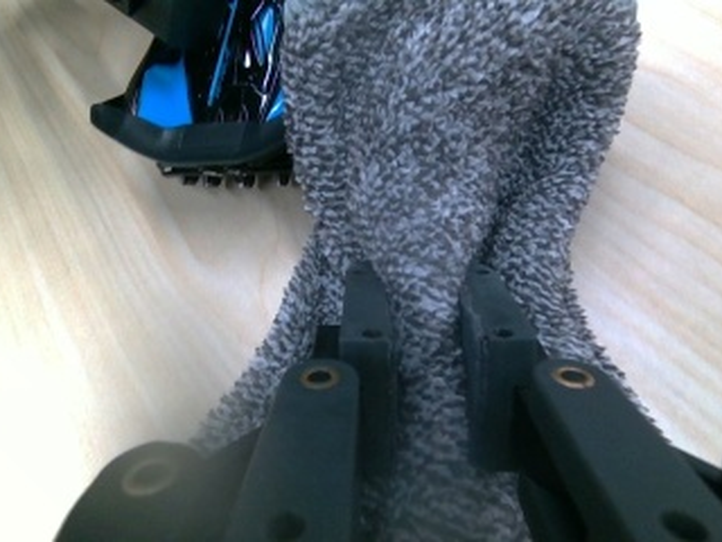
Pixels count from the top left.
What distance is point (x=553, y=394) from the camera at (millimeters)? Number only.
56

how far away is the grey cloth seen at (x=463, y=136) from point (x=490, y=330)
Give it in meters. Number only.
0.034

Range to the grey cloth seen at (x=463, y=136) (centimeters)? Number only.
8.1

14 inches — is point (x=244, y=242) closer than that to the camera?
yep

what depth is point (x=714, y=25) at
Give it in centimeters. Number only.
14.8

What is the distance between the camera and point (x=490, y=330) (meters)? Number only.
0.065

